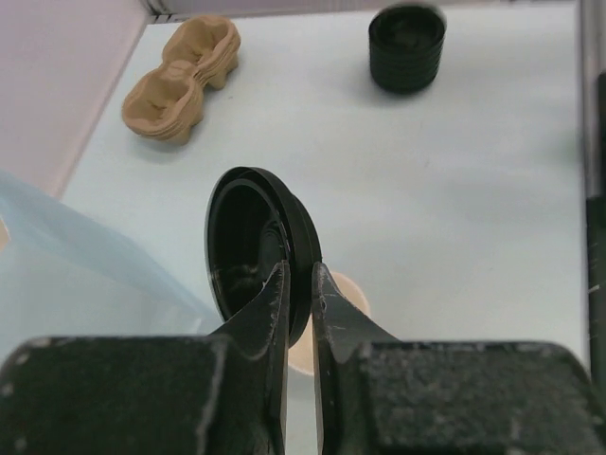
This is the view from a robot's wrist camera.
Input: Out of the point at 163,321 and the point at 9,161, which is closer in?
Output: point at 163,321
Input: How far away does the point at 63,121 sit from the point where this was shot? Answer in centimeters. Leave out the unit.
Output: 59.5
Input: How long would a straight line from the point at 9,161 to the point at 427,307 be? Answer in centimeters. Leave out the unit.
Output: 59.6
Input: From this vantage point, how far off is the point at 427,307? Answer in centimeters. Leave out the unit.
Output: 37.8
Input: The point at 391,379 nearer to the lens than the point at 151,326? (yes/no)
Output: Yes.
Input: Checking: how far is the point at 315,283 from my camera right now? Answer in centimeters. Leave out the unit.
Output: 12.1
